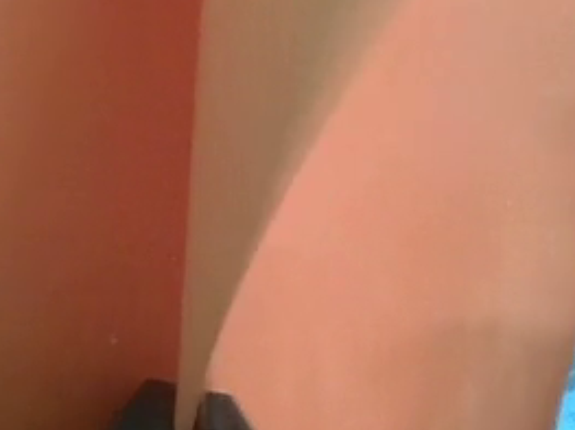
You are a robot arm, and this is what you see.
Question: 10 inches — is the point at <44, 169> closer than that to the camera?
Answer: Yep.

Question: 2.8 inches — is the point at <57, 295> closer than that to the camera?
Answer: Nope.

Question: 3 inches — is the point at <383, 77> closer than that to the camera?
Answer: Nope.

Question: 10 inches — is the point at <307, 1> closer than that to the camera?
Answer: Yep.

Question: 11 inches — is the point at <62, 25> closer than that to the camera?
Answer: Yep.

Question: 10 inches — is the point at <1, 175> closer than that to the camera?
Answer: Yep.

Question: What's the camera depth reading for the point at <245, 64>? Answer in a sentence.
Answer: I'd say 6.4 inches.

